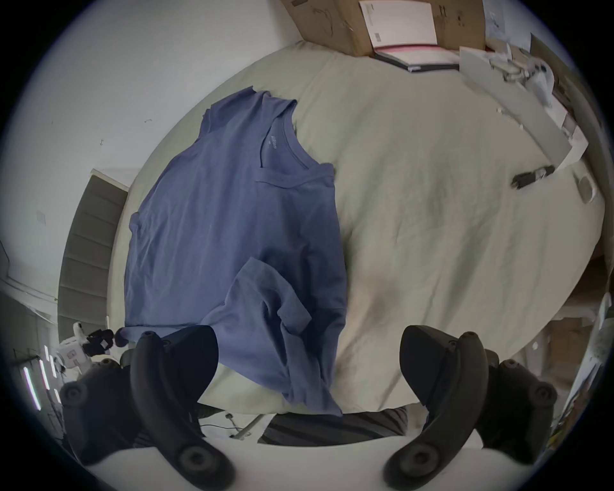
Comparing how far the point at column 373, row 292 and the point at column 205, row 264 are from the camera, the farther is the point at column 205, row 264.
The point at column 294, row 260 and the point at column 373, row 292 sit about 7.9 centimeters from each other.
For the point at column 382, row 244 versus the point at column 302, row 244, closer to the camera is the point at column 382, row 244.
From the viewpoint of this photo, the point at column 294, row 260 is 17.5 centimeters away.
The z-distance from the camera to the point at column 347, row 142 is 19.7 centimeters.
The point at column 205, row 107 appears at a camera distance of 52.2 centimeters.
